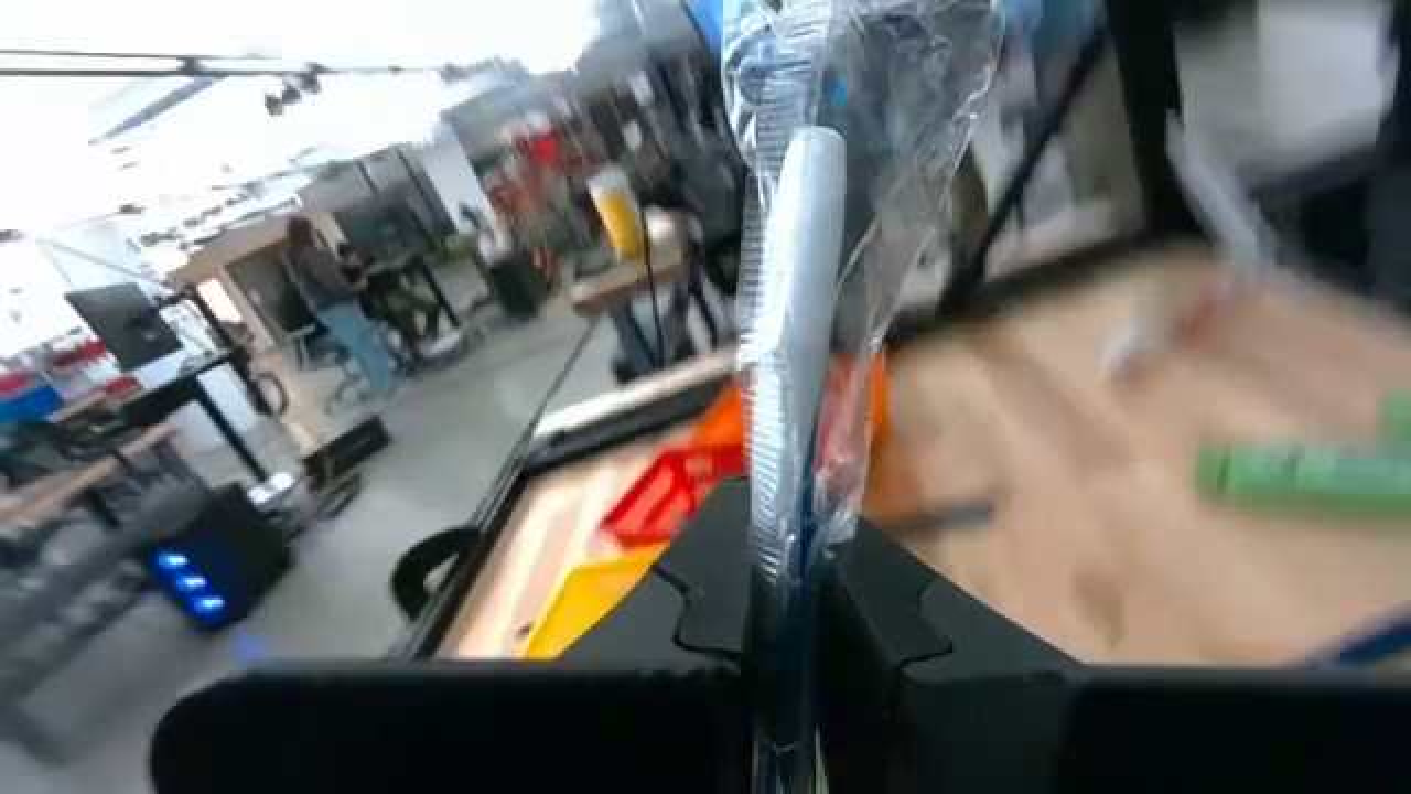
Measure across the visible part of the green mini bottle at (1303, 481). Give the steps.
Physical size ≈ 3.3 cm
Edges: (1301, 509), (1307, 445)
Size in the image = √((1307 - 1301)² + (509 - 445)²) = 64 px
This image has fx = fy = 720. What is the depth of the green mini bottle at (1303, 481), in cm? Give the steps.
Depth = focal length · physical size / size in the image = 720 · 3.3 / 64 = 37.1 cm
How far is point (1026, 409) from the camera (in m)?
0.57
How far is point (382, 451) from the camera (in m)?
4.82
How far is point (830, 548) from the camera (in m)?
0.08
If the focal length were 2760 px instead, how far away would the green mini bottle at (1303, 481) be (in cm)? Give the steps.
Depth = focal length · physical size / size in the image = 2760 · 3.3 / 64 = 142.3 cm
